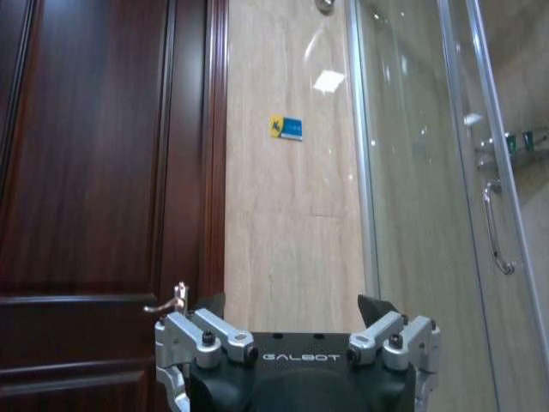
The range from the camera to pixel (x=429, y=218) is 77 cm.
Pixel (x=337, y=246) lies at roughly 95 cm from the camera.
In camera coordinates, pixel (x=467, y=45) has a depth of 71 cm.
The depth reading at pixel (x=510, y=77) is 135 cm.
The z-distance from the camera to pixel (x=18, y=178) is 78 cm.
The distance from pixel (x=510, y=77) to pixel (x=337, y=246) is 115 cm.
